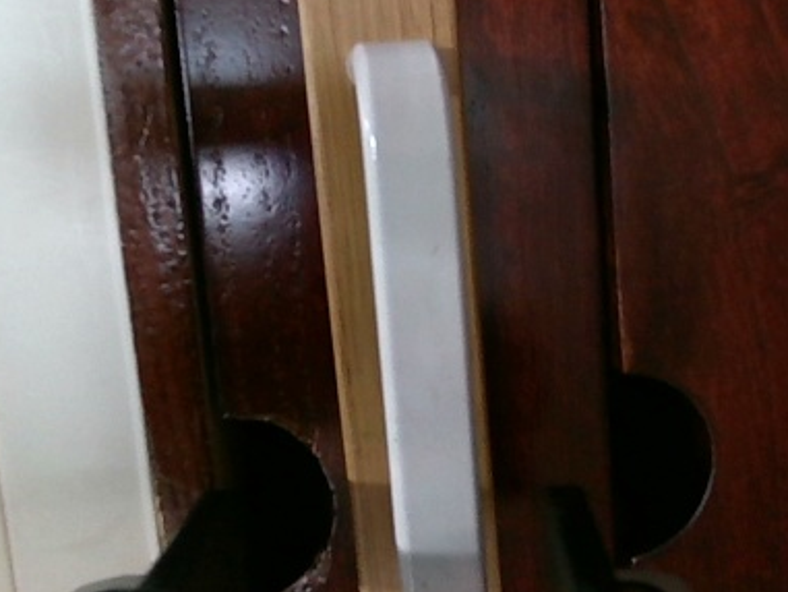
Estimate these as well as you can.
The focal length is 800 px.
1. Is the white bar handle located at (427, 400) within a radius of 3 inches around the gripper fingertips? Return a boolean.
true
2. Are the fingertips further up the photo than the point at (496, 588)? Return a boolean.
True.
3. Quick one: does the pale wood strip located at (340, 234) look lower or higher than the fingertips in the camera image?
Higher.
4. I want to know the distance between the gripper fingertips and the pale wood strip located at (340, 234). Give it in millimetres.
Approximately 52 millimetres.
